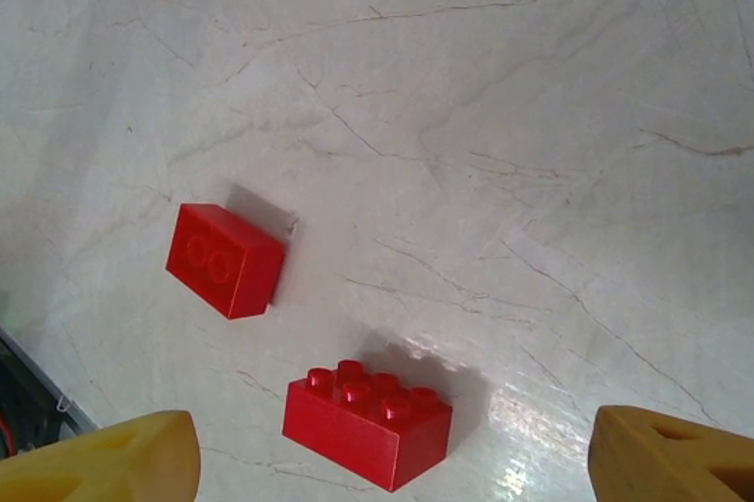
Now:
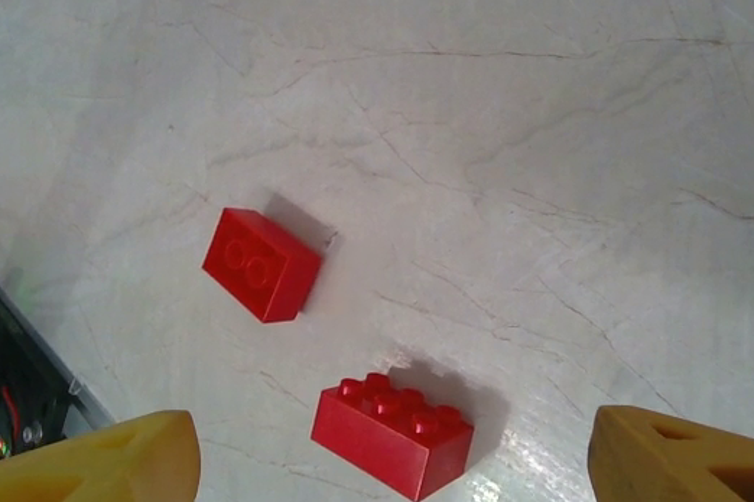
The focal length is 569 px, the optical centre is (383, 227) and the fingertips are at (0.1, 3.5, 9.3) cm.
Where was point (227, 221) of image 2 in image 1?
[185, 217]
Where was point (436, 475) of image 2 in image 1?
[413, 461]
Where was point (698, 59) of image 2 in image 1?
out of view
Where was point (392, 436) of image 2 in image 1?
[361, 425]
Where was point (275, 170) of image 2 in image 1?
[233, 161]
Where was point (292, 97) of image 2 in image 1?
[242, 83]
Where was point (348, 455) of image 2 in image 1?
[320, 448]
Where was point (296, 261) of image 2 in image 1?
[257, 252]
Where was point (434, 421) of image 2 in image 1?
[405, 405]
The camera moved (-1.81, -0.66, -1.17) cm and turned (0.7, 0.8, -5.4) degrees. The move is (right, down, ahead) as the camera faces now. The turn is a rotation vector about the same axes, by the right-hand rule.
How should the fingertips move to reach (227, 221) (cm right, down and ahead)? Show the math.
Match in image 1: (185, 217)
Lens distortion: small
With the camera's turn undone = (185, 217) rotated by (-0.7, -0.8, 5.4) degrees = (178, 205)
Shift in x = 178 - 227 = -49 px
Pixels from centre = 178 - 383 = -205 px
Depth = (focal length * move right - pixels from centre * move ahead) / shift = (569 * (-1.81) - (-205) * (-1.17)) / (-49) = (-1029.89 - 239.85) / (-49) = -1269.74 / (-49) = 25.9 cm
Right of the camera = (x - centre x) * depth / focal length = (227 - 383) * 25.9 / 569 = -7.1 cm
Down from the camera = (y - centre y) * depth / focal length = (221 - 227) * 25.9 / 569 = -0.3 cm
Offset = (right, down, depth) - fingertips = (-7.1, -0.3, 25.9) - (0.1, 3.5, 9.3) = (-7.2, -3.8, 16.6) cm
Would closing now pinch that exact spot? no
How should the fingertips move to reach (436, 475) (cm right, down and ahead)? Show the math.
Match in image 1: (413, 461)
Lens distortion: small
With the camera's turn undone = (413, 461) rotated by (-0.7, -0.8, 5.4) degrees = (383, 470)
Shift in x = 383 - 436 = -53 px
Pixels from centre = 383 - 383 = 0 px
Depth = (focal length * move right - pixels from centre * move ahead) / shift = (569 * (-1.81) - 0 * (-1.17)) / (-53) = (-1029.89 - 0) / (-53) = -1029.89 / (-53) = 19.4 cm
Right of the camera = (x - centre x) * depth / focal length = (436 - 383) * 19.4 / 569 = 1.8 cm
Down from the camera = (y - centre y) * depth / focal length = (475 - 227) * 19.4 / 569 = 8.5 cm
Offset = (right, down, depth) - fingertips = (1.8, 8.5, 19.4) - (0.1, 3.5, 9.3) = (1.7, 5.0, 10.1) cm
Would closing now pinch that exact spot? no
